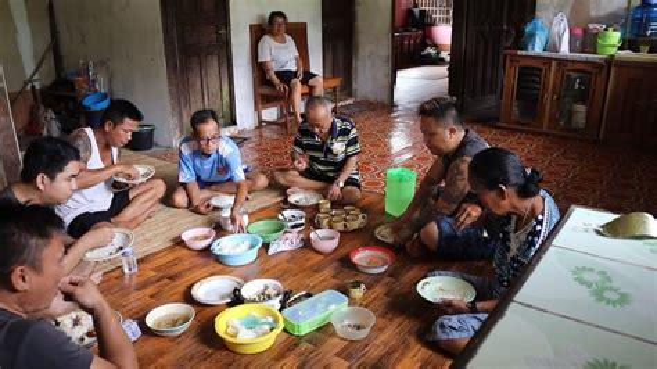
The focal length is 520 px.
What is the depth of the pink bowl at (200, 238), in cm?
281.1
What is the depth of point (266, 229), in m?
2.90
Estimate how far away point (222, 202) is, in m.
3.25
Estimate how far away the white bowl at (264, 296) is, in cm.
224.0
